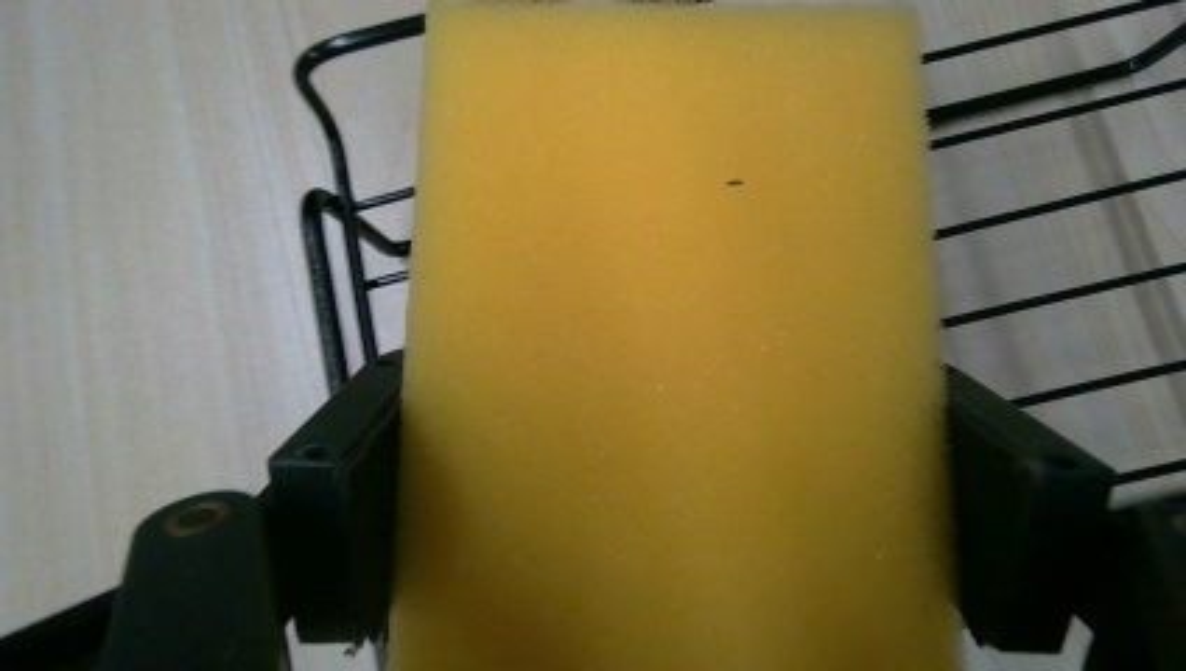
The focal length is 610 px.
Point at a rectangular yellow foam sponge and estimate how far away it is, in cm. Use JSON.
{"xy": [672, 476], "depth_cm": 7.3}
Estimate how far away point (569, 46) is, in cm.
8.0
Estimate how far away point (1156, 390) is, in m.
0.15
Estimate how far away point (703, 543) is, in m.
0.07
